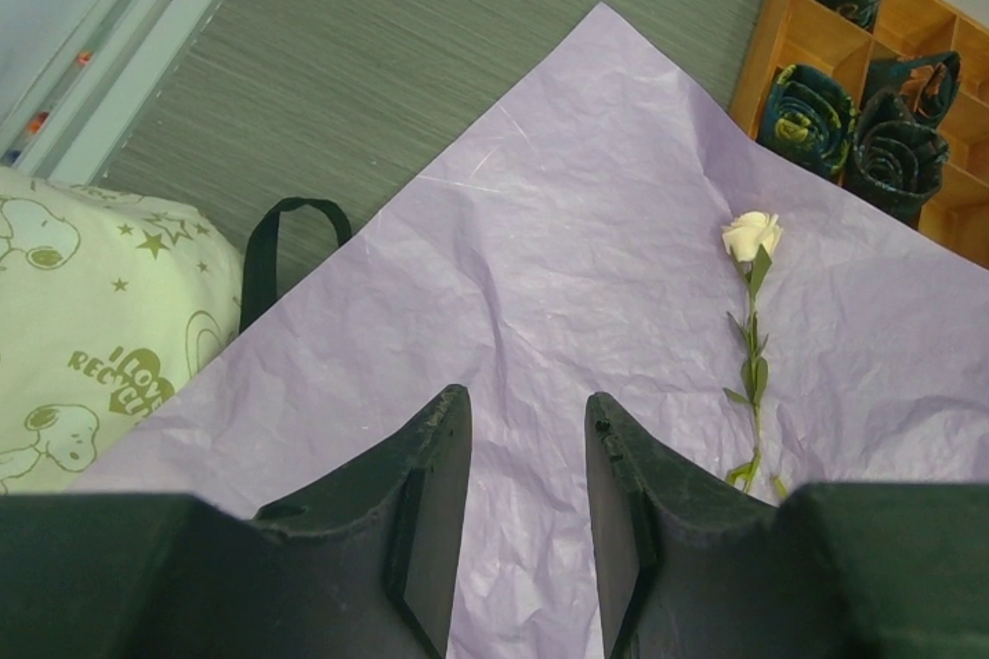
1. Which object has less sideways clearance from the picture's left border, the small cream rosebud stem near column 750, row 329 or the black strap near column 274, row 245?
the black strap
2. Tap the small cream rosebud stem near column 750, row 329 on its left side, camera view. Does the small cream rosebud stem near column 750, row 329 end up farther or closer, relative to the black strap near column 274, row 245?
farther
